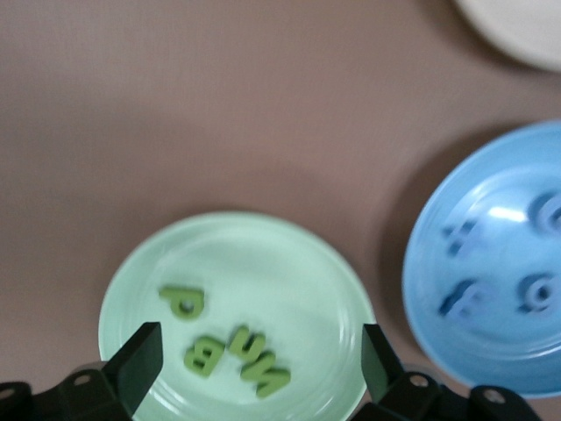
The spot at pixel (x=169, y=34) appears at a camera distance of 9 in.
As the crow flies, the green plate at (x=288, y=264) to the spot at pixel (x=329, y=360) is 3 in.
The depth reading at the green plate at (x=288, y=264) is 10 in.
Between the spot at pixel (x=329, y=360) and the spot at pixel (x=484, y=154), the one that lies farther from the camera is the spot at pixel (x=329, y=360).
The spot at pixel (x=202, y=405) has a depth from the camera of 11 in.
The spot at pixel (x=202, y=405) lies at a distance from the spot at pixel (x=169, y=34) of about 11 in.
